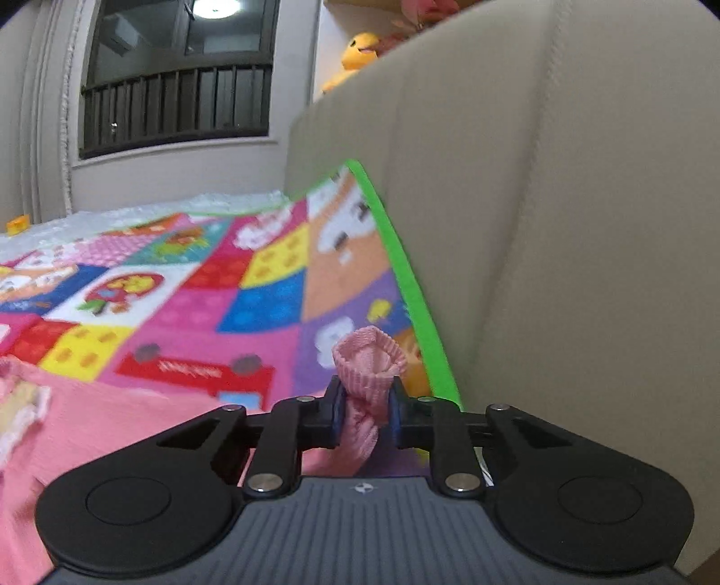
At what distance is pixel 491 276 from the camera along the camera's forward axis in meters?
0.181

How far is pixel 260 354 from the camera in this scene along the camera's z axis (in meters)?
0.275

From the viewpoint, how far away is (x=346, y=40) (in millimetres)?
1043

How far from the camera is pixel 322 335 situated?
0.895 ft

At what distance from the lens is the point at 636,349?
98mm

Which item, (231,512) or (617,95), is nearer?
(231,512)

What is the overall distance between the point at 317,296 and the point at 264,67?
7.038 ft

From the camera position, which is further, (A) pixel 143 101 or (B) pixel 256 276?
(A) pixel 143 101

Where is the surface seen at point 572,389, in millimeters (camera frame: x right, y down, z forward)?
(92, 38, 127)

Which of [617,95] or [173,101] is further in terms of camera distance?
[173,101]

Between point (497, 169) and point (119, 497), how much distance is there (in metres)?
0.212

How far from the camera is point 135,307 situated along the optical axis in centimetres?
33.5

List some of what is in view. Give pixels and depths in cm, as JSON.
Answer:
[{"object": "beige sofa", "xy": [562, 224], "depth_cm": 13.4}]

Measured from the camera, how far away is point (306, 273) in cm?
36.0

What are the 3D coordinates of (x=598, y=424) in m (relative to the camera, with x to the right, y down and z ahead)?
(0.099, 0.051, 0.112)

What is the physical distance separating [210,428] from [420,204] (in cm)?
22.5

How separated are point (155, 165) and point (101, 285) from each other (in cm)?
179.9

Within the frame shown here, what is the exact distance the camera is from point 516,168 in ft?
0.522
